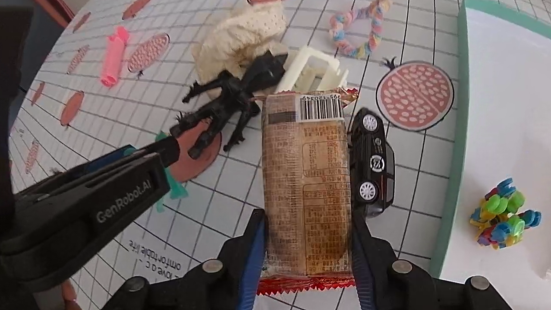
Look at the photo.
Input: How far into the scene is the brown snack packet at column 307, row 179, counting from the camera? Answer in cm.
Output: about 11 centimeters
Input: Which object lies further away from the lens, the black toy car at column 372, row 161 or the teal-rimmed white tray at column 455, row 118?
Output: the teal-rimmed white tray
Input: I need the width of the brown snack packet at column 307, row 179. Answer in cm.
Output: about 4 centimeters
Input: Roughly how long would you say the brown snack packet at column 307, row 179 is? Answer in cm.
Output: about 8 centimeters
